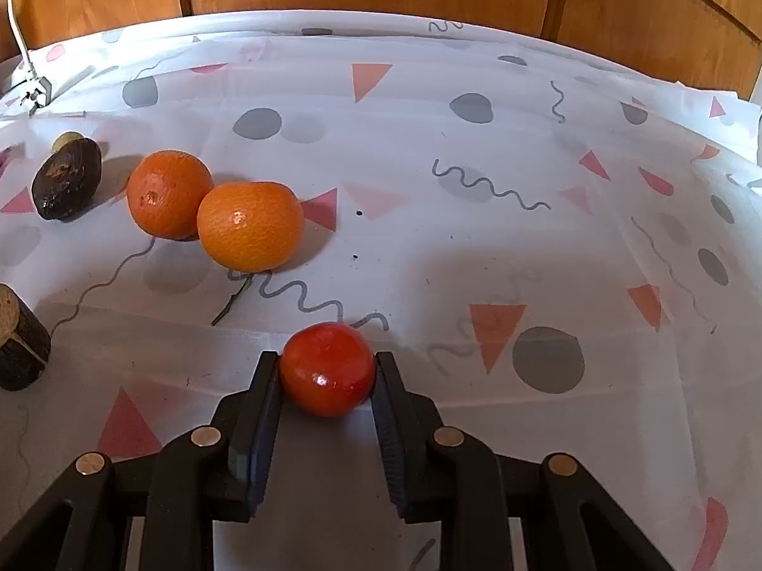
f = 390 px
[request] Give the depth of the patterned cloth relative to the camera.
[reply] The patterned cloth sits 16.4 centimeters from the camera.
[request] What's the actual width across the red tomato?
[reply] The span of the red tomato from edge to edge is 2.7 centimeters.
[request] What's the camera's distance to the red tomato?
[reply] The red tomato is at a depth of 10.4 centimeters.
